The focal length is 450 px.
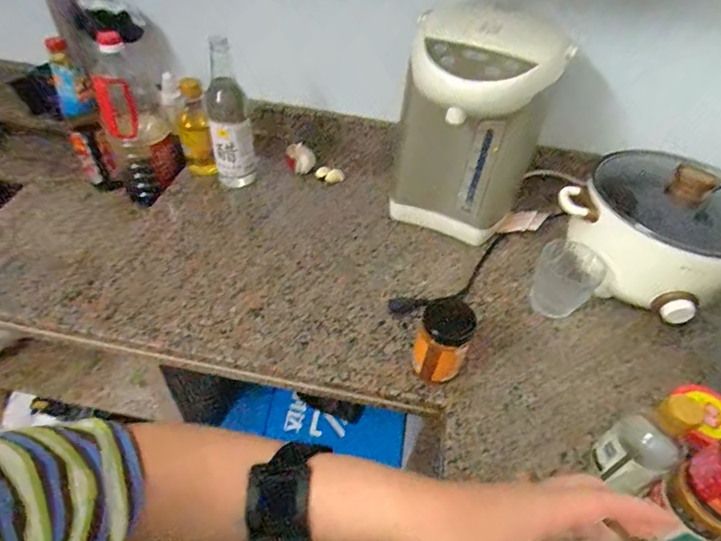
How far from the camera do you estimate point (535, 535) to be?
0.24 meters

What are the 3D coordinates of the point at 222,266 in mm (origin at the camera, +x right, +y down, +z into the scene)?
(-198, -5, 651)

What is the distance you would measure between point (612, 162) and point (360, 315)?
0.43m

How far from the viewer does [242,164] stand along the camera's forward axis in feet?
2.44

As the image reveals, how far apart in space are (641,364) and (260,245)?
0.55 metres

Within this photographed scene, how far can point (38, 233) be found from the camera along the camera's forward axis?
2.631 ft

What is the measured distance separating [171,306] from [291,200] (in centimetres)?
26.5

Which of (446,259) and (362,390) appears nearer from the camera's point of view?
(362,390)

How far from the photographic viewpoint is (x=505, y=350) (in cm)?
59.5

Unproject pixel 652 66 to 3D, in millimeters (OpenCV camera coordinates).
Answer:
(487, -339, 758)

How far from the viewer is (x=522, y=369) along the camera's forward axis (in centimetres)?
57.8

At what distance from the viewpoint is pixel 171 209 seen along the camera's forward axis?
73.1cm

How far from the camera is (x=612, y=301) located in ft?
2.18

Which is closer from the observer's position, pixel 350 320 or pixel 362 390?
pixel 362 390

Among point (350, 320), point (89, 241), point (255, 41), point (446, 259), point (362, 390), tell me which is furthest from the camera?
point (255, 41)

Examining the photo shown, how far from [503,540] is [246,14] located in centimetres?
81.2

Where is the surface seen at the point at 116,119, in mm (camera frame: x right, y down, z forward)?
(-430, -267, 801)

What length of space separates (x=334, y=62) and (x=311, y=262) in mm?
610

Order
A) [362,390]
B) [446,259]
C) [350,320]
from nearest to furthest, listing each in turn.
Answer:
[362,390] < [350,320] < [446,259]

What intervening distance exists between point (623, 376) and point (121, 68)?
2.906ft

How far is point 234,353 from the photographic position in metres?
0.56

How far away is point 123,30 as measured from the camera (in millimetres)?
803

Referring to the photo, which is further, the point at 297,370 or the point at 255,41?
the point at 255,41
